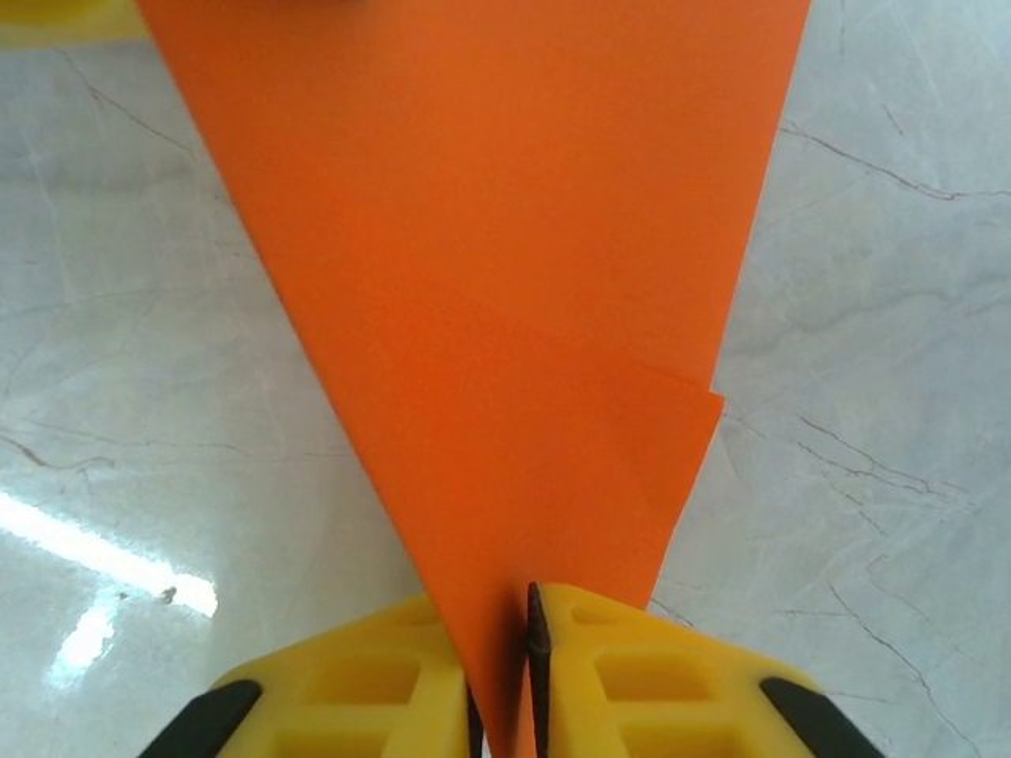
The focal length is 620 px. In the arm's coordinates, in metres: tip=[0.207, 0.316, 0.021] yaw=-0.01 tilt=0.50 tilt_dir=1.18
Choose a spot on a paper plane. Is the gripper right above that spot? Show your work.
Paper plane: at (506, 239)
Going straight down, the gripper lands at: (508, 615)
Error right in the image ≈ 0.000 m
Error up in the image ≈ 0.057 m
Image right, in the arm's axes = (cos(yaw), sin(yaw)) = (cos(-0.01), sin(-0.01)) = (1.000, -0.010)
Image up, in the arm's axes = (-sin(yaw), cos(yaw)) = (0.010, 1.000)
Move = error right × image right + error up × image up = 0.000 × (1.000, -0.010) + 0.057 × (0.010, 1.000) = (0.001, 0.057) m
Goal = tip + move = (0.207, 0.316) + (0.001, 0.057) = (0.208, 0.373) m
Distance to move = √(0.001² + 0.057²) = 0.057 m
Lined up (within 0.02 m)? 0.057 ≥ 0.02, so no
